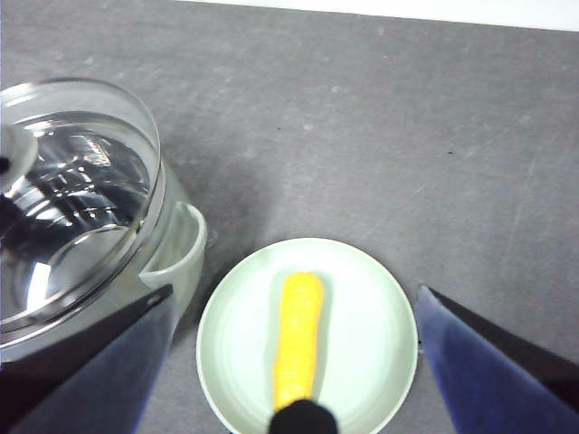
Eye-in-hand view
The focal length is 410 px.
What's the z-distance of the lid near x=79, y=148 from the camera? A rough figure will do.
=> Roughly 42 centimetres.
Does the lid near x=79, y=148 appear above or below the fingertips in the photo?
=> Above.
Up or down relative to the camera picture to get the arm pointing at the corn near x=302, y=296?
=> Down.
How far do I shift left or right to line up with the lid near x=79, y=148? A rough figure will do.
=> Left by 22 centimetres.
